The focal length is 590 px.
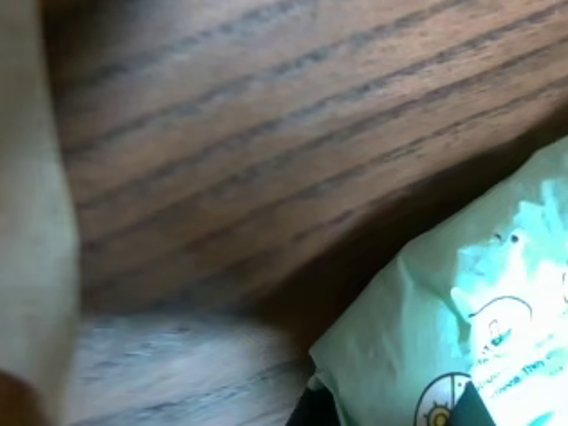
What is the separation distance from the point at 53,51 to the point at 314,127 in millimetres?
34

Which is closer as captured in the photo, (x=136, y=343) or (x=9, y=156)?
(x=9, y=156)

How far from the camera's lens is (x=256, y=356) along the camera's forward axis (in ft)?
0.34

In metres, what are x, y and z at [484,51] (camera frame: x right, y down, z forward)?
(0.032, -0.026, 0.089)

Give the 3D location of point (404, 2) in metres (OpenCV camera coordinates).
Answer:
(0.017, -0.030, 0.080)

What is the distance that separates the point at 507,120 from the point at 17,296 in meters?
0.08

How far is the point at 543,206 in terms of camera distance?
0.280 ft

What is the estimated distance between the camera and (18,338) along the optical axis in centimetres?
7.4

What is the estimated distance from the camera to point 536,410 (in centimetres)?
9.7

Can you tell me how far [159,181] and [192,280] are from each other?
1.8cm

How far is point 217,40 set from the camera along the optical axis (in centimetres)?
7.5

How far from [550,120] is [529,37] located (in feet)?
0.06

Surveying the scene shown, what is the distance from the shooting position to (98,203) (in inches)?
3.20

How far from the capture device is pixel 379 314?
8.1 cm

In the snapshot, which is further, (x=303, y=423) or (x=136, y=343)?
(x=136, y=343)

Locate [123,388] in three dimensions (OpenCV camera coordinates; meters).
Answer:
(-0.024, 0.028, 0.098)

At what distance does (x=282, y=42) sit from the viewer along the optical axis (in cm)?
7.8

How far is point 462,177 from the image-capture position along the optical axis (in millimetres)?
100

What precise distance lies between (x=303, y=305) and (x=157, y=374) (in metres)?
0.03
